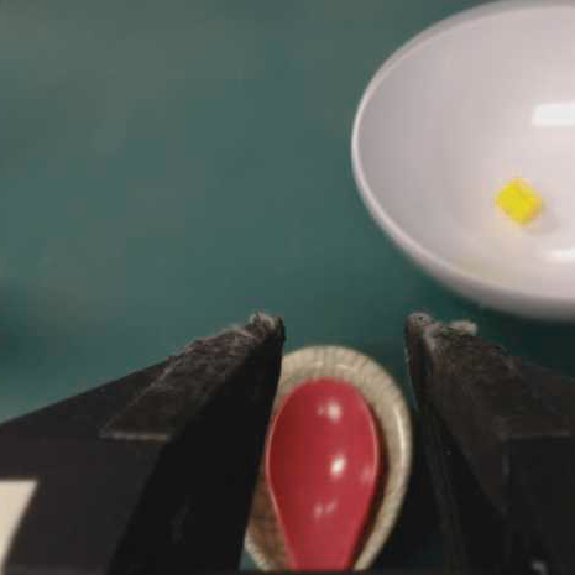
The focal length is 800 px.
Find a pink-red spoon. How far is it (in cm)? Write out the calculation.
Position in the image: (323, 444)
Endpoints: (267, 478), (380, 471)
Size in the image = √((380 − 267)² + (478 − 471)²) = 113 px
True size ≈ 3.7 cm
Distance = focal length × true size / size in the image = 800 × 3.7 / 113 = 26.2 cm
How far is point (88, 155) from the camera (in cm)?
40.9
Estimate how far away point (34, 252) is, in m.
0.372
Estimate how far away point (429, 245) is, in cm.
29.9
